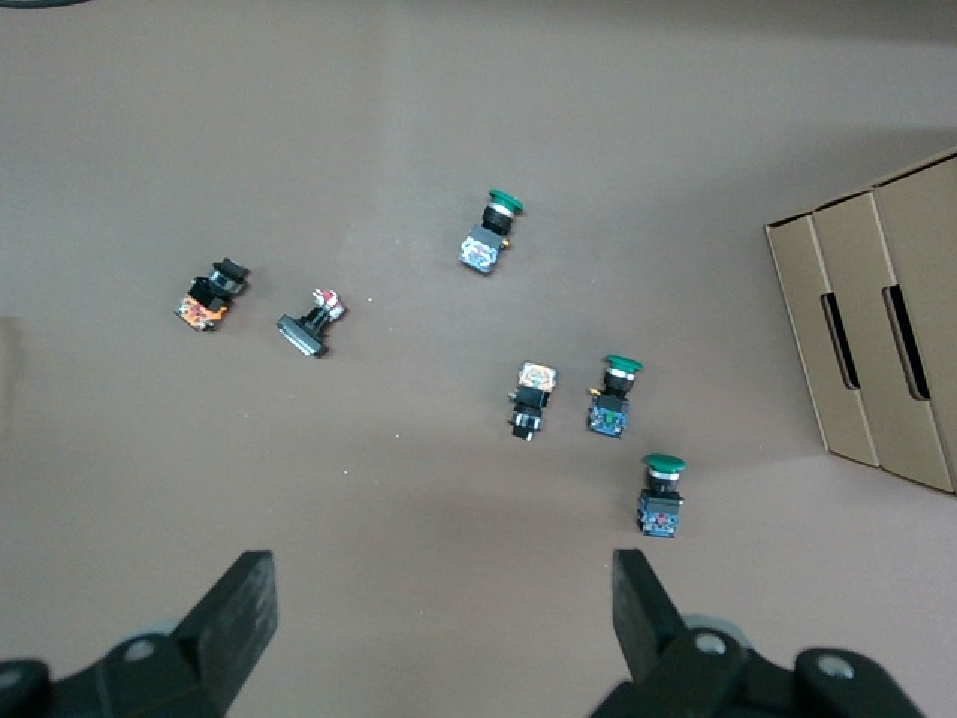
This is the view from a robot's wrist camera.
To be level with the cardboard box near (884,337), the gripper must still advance 0.287 m.
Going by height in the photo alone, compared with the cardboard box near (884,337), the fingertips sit lower.
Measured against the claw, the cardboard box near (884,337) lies right.
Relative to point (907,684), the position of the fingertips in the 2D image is higher.
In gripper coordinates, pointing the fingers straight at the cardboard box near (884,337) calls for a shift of 0.327 m to the right and 0.045 m up.
